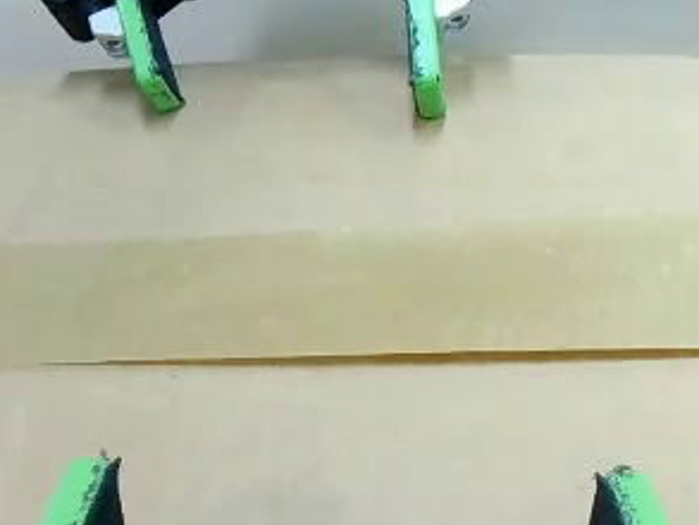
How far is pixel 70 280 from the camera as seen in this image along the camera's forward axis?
8.74 inches

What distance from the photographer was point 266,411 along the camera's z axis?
184 mm

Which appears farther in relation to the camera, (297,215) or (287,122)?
(287,122)

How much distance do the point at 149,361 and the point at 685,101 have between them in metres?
0.188

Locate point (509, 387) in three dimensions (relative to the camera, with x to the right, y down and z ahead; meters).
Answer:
(0.035, 0.027, 0.185)

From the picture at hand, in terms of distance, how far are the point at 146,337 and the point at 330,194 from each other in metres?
0.068

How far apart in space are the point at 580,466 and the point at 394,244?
0.082m

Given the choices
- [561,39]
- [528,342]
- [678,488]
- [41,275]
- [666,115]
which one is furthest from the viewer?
[561,39]

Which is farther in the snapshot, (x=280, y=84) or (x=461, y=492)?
(x=280, y=84)

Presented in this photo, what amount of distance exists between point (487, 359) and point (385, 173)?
0.076 meters

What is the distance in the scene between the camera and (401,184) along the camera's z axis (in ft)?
0.797

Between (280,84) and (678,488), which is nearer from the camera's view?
(678,488)

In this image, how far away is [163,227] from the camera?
23.6 cm

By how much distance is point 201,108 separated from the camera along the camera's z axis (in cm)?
28.3

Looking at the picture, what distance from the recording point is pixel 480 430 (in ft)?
0.576

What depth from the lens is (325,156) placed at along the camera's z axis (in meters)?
0.257

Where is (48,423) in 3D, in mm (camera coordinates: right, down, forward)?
(-67, 36, 184)

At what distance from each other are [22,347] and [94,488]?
0.090 metres

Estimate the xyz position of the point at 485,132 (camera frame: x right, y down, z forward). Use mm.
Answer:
(42, -40, 260)

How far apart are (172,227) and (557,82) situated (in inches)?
5.33

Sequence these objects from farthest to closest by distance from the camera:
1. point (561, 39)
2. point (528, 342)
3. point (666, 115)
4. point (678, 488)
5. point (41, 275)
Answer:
point (561, 39)
point (666, 115)
point (41, 275)
point (528, 342)
point (678, 488)

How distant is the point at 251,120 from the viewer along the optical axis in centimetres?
27.6

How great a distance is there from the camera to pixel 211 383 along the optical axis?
19.2cm
